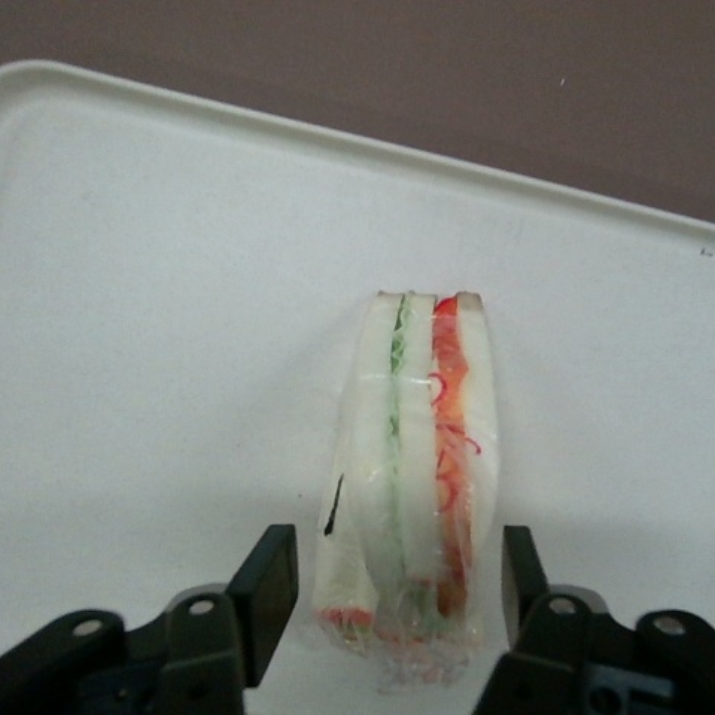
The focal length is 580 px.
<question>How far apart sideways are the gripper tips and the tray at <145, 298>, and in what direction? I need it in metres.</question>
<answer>0.111 to the left</answer>
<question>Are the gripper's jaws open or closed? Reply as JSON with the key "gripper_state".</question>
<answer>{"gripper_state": "open"}</answer>
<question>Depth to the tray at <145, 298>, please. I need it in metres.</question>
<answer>0.237</answer>
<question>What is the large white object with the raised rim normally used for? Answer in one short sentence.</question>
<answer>It is a tray, normally used for holding or carrying things such as food.</answer>
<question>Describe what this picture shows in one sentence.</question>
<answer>A sandwich in clear plastic wrap lies on a white tray between the two black jaws of a gripper, with a brown surface beyond the tray.</answer>
